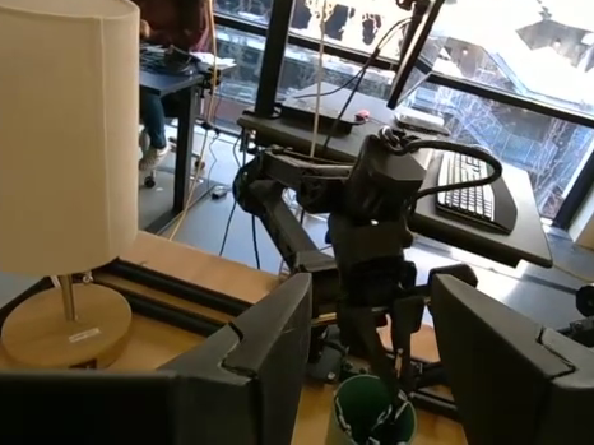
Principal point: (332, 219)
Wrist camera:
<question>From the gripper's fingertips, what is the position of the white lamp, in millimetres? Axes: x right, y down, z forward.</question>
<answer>(-226, -137, 181)</answer>
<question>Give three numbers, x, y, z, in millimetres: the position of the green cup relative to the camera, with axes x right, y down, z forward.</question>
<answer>(31, 188, 439)</answer>
